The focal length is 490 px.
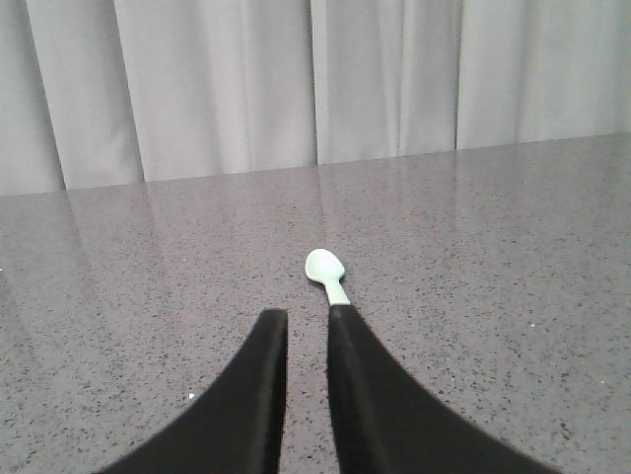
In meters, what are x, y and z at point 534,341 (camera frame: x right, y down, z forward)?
(0.149, 0.080, 0.319)

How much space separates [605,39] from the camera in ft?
2.556

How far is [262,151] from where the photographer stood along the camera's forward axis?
30.76 inches

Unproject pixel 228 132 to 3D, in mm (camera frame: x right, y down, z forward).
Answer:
(-119, -132, 776)

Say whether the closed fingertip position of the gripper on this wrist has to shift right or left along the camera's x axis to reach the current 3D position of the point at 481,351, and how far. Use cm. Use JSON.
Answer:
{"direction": "right", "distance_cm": 11.3}

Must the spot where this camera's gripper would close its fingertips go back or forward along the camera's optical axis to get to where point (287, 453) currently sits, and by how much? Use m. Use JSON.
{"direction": "forward", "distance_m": 0.131}

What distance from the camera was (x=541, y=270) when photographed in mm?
407

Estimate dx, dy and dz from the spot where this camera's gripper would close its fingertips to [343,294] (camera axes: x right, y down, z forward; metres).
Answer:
(0.030, 0.030, 0.253)

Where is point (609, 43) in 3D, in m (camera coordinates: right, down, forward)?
(0.485, -0.274, 0.782)

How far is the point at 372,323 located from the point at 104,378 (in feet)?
0.603

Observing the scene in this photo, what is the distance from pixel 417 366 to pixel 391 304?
7.5 cm

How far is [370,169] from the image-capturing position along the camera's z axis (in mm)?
738

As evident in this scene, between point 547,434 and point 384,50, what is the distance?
630 mm

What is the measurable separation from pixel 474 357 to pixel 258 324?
0.241 metres

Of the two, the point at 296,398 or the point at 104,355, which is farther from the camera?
the point at 104,355

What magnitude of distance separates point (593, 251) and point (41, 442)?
1.432 ft

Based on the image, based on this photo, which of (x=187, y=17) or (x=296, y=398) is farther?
(x=187, y=17)

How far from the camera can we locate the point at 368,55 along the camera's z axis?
75.6 cm

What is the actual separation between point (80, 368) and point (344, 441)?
11.42 inches

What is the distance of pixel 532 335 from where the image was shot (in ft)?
1.066

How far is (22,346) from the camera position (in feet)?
1.195

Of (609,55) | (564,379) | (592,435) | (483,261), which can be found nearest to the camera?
(592,435)

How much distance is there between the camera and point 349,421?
0.087 meters

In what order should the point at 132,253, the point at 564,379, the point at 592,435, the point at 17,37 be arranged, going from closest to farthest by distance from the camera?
the point at 592,435 → the point at 564,379 → the point at 132,253 → the point at 17,37

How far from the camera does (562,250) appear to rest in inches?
17.22

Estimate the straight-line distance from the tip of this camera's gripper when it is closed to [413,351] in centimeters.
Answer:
21.9

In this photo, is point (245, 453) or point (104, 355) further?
point (104, 355)
